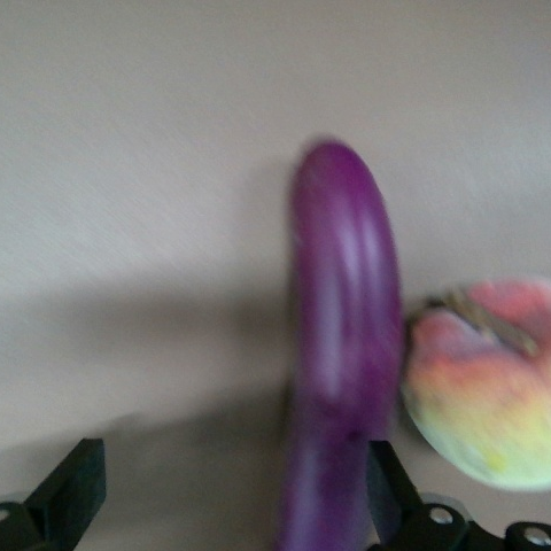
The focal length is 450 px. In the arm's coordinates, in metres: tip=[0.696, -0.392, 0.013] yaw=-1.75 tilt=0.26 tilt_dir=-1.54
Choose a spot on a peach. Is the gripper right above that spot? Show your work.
Peach: at (515, 381)
Spot straight below the gripper: (228, 429)
Error right in the image ≈ 0.092 m
Error up in the image ≈ 0.026 m
Image right, in the arm's axes = (cos(yaw), sin(yaw)) = (cos(-1.75), sin(-1.75)) = (-0.178, -0.984)
Image up, in the arm's axes = (-sin(yaw), cos(yaw)) = (0.984, -0.178)
Move = error right · image right + error up · image up = 0.092 · (-0.178, -0.984) + 0.026 · (0.984, -0.178) = (0.009, -0.095) m
Goal = tip + move = (0.696, -0.392) + (0.009, -0.095) = (0.705, -0.487) m
Length of the move = √(0.009² + (-0.095)²) = 0.095 m
Lined up (within 0.02 m)? 0.095 ≥ 0.02, so no
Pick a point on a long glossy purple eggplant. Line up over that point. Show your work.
Long glossy purple eggplant: at (349, 316)
Spot straight below the gripper: (228, 429)
Error right in the image ≈ 0.035 m
Error up in the image ≈ 0.050 m
Image right, in the arm's axes = (cos(yaw), sin(yaw)) = (cos(-1.75), sin(-1.75)) = (-0.178, -0.984)
Image up, in the arm's axes = (-sin(yaw), cos(yaw)) = (0.984, -0.178)
Move = error right · image right + error up · image up = 0.035 · (-0.178, -0.984) + 0.050 · (0.984, -0.178) = (0.043, -0.043) m
Goal = tip + move = (0.696, -0.392) + (0.043, -0.043) = (0.739, -0.435) m
Length of the move = √(0.043² + (-0.043)²) = 0.061 m
Already lined up (within 0.02 m)? 0.061 ≥ 0.02, so no
